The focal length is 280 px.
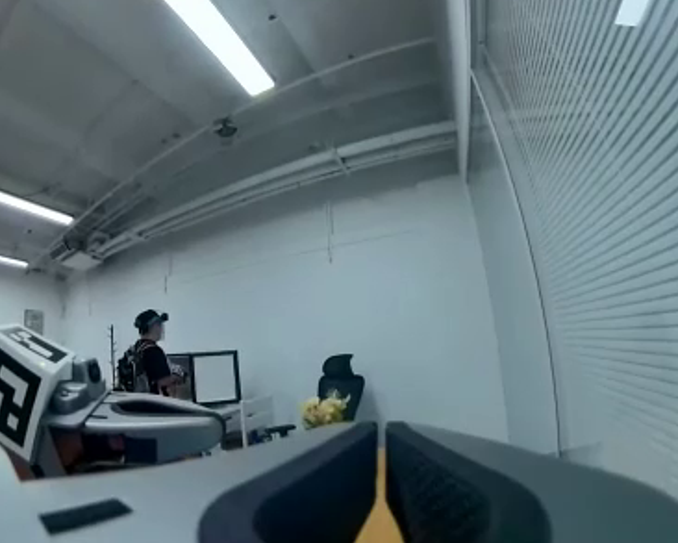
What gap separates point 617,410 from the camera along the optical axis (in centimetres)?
38.9

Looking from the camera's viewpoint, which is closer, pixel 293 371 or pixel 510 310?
pixel 510 310

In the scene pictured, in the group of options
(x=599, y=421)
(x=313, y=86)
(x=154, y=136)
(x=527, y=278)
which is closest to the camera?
(x=599, y=421)

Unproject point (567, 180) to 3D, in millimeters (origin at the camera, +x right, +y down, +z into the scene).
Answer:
(559, -235, 545)

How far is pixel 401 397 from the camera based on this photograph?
7.163 feet

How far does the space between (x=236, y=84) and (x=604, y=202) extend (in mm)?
3314

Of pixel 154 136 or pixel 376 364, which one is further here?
pixel 154 136

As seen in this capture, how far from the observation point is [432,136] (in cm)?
212.4

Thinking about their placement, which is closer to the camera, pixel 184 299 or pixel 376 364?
pixel 376 364

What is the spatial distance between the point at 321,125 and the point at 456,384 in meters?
2.934

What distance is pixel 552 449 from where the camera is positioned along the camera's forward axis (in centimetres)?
73.0

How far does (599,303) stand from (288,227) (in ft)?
9.511

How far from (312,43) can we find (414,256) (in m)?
2.079

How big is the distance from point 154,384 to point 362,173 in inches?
103.66

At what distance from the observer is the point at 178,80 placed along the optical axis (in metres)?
2.508

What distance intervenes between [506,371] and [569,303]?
118.1cm

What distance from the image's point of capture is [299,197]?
10.267 feet

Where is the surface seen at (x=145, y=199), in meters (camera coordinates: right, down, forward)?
(-3.040, -1.132, 3.976)

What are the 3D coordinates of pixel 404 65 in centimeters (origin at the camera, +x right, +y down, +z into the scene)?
(57.4, -197.8, 230.0)

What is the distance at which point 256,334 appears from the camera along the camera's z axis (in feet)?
9.467

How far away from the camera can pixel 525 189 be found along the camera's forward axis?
2.738 feet

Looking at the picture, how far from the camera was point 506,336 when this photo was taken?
1.484 metres

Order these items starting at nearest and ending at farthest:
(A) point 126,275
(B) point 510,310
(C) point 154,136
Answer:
(B) point 510,310 → (C) point 154,136 → (A) point 126,275
